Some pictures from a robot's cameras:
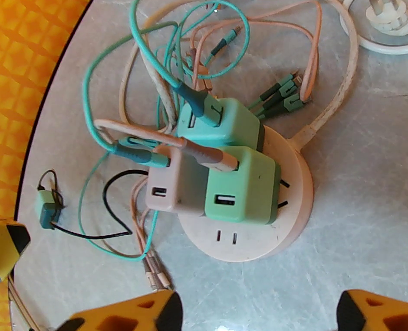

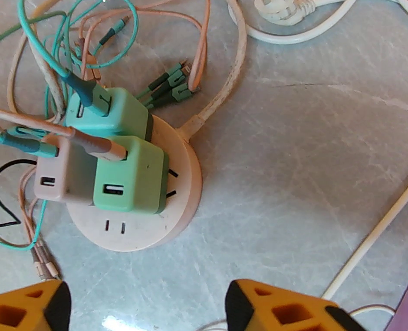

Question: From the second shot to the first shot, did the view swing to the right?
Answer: No

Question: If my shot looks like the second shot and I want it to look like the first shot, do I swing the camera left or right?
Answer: Left

